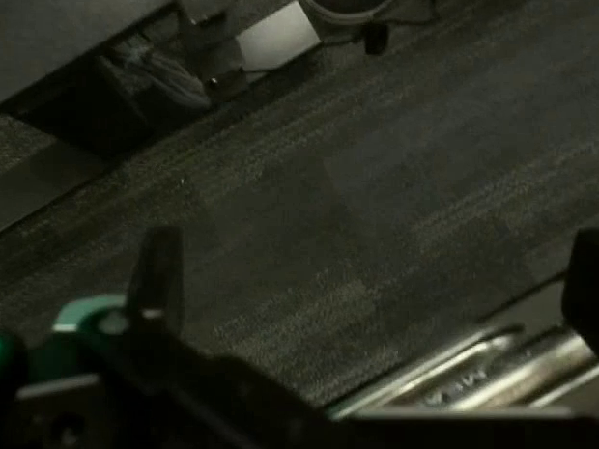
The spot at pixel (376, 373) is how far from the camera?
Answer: Around 45.2 in
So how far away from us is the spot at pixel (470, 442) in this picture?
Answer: Around 3.6 in
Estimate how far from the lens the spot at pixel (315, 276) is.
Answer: Around 44.9 in
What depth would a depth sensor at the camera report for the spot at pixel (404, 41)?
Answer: Around 45.2 in
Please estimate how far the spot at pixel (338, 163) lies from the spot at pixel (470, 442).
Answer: Around 41.6 in
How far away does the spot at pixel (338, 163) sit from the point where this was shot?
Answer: Around 44.9 in
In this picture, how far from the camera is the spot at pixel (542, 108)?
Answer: Around 45.9 in
